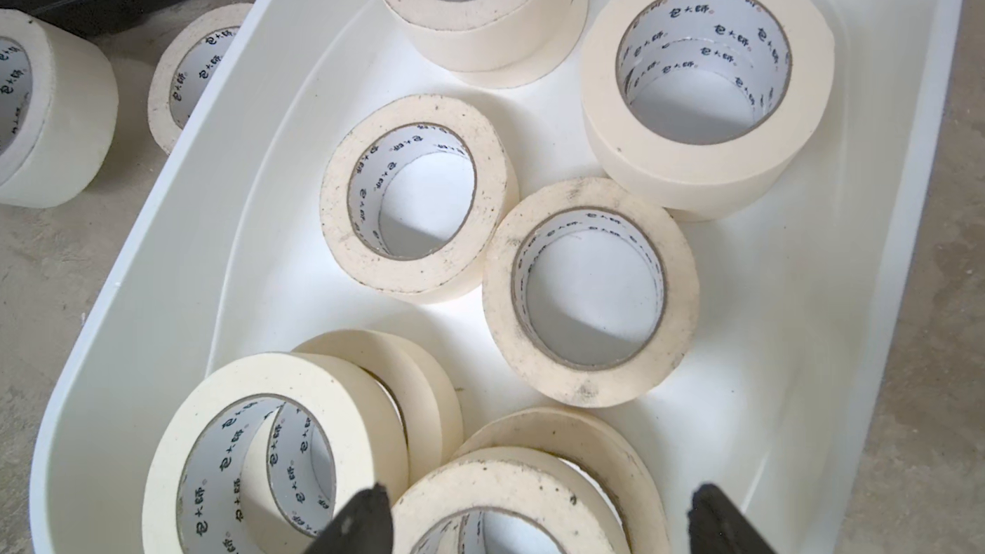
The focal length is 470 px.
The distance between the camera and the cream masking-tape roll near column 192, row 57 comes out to 34.1 cm.
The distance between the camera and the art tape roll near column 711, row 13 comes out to 24.9 cm.
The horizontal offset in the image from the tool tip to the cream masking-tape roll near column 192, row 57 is 24.9 cm left.
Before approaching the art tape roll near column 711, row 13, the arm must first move 9.2 cm right and 7.9 cm up.
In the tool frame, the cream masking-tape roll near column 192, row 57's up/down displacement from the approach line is 4.9 cm up.
